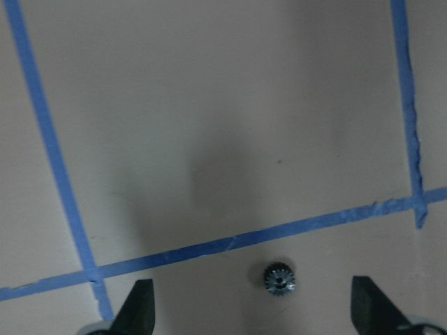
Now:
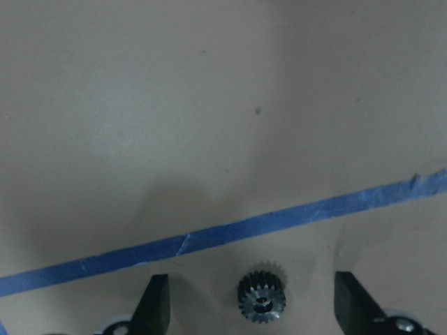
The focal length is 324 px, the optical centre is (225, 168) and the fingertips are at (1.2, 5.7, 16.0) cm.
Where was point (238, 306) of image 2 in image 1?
[264, 283]
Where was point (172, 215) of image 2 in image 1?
[225, 224]
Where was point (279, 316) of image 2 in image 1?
[291, 291]
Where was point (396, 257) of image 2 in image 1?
[365, 255]
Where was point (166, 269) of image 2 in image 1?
[219, 259]
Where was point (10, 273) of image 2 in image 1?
[120, 261]
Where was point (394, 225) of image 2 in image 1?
[363, 234]
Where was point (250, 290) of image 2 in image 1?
[272, 273]
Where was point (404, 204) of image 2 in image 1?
[369, 220]
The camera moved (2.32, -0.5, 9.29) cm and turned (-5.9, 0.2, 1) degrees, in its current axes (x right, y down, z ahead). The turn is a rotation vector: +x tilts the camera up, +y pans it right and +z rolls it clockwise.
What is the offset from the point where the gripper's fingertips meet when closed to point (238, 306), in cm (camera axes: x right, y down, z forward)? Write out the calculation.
Same point in image 1: (264, 283)
Lens distortion: small
With the camera's turn undone = (264, 283) rotated by (5.9, -0.2, -1) degrees = (263, 246)
Parallax in y = 246 − 306 = -60 px
Pixels from centre = 246 − 168 = 78 px
Depth = (focal length × move down − pixels from centre × move ahead) / parallax = (324 × (-0.5) − 78 × 9.29) / (-60) = (-162 − 724.62) / (-60) = -886.62 / (-60) = 14.8 cm
Right of the camera = (x − centre x) × depth / focal length = (238 − 225) × 14.8 / 324 = 0.6 cm
Down from the camera = (y − centre y) × depth / focal length = (306 − 168) × 14.8 / 324 = 6.3 cm
From the fingertips = (right, down, depth) − fingertips = (0.6, 6.3, 14.8) − (1.2, 5.7, 16.0) = (-0.6, 0.6, -1.2) cm
Between the fingers? yes
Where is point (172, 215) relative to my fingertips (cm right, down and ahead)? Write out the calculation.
Same point in image 1: (225, 224)
Lens distortion: small
With the camera's turn undone = (225, 224) rotated by (5.9, -0.2, -1) degrees = (225, 190)
Parallax in x = 225 − 172 = 53 px
Pixels from centre = 225 − 225 = 0 px
Depth = (focal length × move right − pixels from centre × move ahead) / parallax = (324 × 2.32 − 0 × 9.29) / 53 = (751.68 − 0) / 53 = 751.68 / 53 = 14.2 cm
Right of the camera = (x − centre x) × depth / focal length = (172 − 225) × 14.2 / 324 = -2.3 cm
Down from the camera = (y − centre y) × depth / focal length = (215 − 168) × 14.2 / 324 = 2.1 cm
From the fingertips = (right, down, depth) − fingertips = (-2.3, 2.1, 14.2) − (1.2, 5.7, 16.0) = (-3.5, -3.6, -1.8) cm
Between the fingers? no
